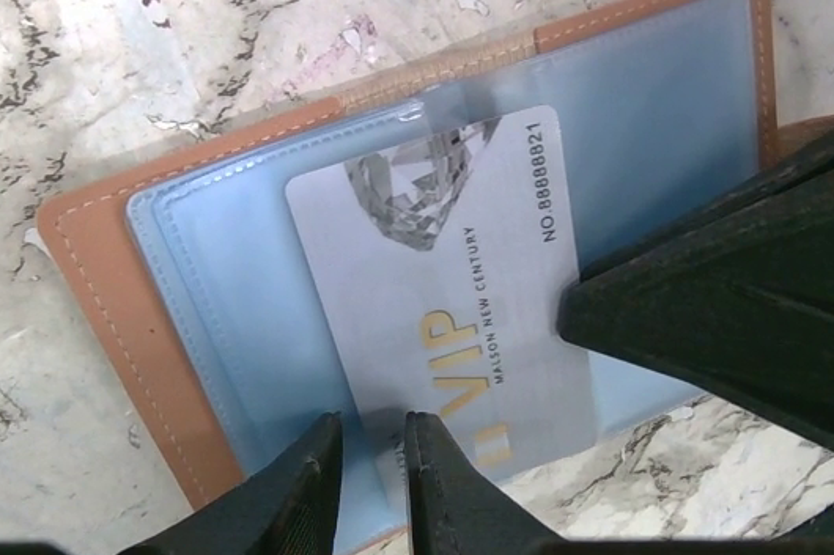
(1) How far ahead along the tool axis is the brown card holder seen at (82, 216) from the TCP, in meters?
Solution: about 0.014 meters
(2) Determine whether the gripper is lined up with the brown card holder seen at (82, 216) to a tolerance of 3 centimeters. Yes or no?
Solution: no
